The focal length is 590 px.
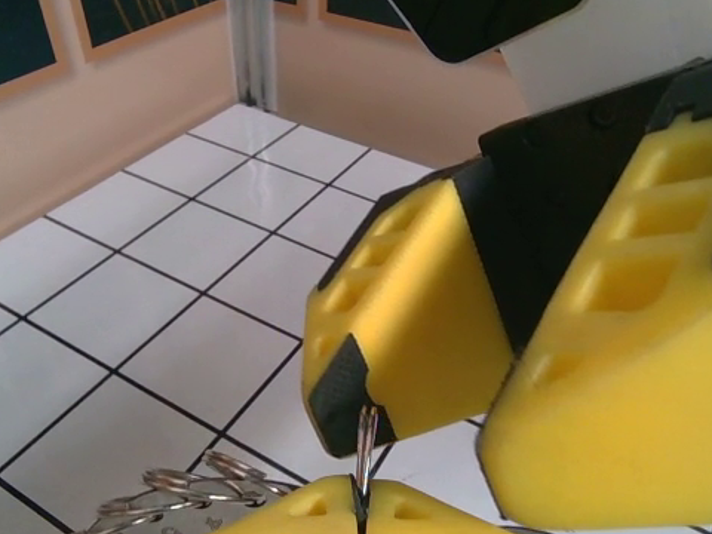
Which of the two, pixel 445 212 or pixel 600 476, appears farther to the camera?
pixel 445 212

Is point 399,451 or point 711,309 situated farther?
point 399,451

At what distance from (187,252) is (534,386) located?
1.606ft

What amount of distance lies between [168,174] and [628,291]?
604mm

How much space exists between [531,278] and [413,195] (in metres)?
0.037

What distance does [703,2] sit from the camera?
0.354 ft

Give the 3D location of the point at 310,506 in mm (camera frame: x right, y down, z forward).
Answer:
(-6, 33, 80)

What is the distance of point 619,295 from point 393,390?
49mm

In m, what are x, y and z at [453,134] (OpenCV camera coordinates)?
(0.116, -0.158, 0.713)

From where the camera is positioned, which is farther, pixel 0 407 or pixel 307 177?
pixel 307 177

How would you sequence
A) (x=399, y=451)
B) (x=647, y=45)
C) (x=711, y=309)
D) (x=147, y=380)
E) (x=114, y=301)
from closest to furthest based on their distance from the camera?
(x=711, y=309)
(x=647, y=45)
(x=399, y=451)
(x=147, y=380)
(x=114, y=301)

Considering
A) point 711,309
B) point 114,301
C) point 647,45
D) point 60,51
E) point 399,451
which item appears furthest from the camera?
point 60,51

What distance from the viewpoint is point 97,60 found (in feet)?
1.952

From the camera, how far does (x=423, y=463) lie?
0.379 metres

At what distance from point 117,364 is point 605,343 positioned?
0.417 meters

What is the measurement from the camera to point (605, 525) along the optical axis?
72 millimetres

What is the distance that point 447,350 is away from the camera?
0.125 metres

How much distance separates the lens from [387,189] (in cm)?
62.6

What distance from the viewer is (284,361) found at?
1.439ft

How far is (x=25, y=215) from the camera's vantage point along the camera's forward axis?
56.3 cm

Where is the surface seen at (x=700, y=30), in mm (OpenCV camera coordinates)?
(64, -44, 111)

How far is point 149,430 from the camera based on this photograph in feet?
1.263

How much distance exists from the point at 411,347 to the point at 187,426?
31.3 centimetres
